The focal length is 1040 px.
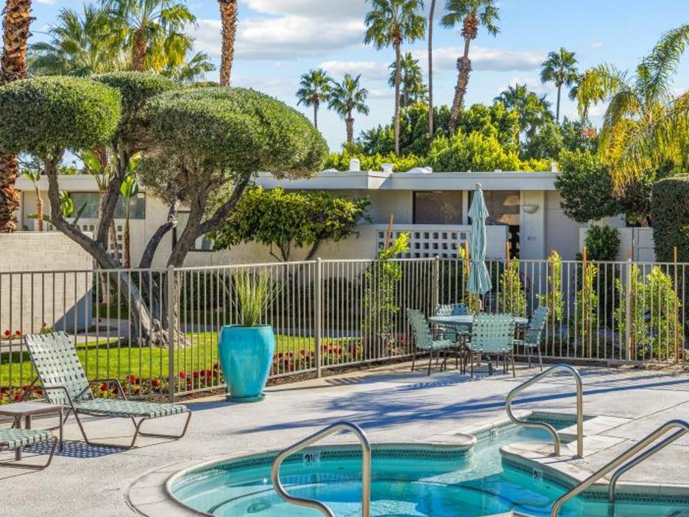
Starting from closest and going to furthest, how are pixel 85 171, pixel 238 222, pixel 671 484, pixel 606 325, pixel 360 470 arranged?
1. pixel 671 484
2. pixel 360 470
3. pixel 606 325
4. pixel 238 222
5. pixel 85 171

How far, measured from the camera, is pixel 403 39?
55.1 metres

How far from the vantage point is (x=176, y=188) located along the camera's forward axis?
20.2 m

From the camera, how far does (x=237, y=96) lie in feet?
59.5

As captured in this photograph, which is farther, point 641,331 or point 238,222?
point 238,222

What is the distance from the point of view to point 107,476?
29.8 feet

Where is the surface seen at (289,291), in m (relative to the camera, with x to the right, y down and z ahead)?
(-0.74, 0.44, 14.64)

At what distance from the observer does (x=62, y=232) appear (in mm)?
19704

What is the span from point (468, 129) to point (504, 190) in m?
27.5

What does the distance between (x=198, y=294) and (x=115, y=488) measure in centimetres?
538

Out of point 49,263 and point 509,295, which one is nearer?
point 509,295

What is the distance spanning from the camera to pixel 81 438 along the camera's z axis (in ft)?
35.2

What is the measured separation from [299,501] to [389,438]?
3.56 metres

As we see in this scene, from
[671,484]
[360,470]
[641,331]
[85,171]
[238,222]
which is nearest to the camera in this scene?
[671,484]

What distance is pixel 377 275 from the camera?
16055mm

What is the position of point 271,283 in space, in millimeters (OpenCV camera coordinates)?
(-964, 319, 14269)

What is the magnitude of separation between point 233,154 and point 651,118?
6941mm

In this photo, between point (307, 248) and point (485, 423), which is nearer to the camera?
point (485, 423)

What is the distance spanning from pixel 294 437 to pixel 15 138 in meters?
8.56

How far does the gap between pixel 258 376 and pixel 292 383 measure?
1.61m

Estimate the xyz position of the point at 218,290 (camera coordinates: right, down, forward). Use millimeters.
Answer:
(-1686, 417, 14488)

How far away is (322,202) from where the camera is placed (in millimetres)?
27040

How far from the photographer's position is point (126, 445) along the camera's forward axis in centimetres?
1032
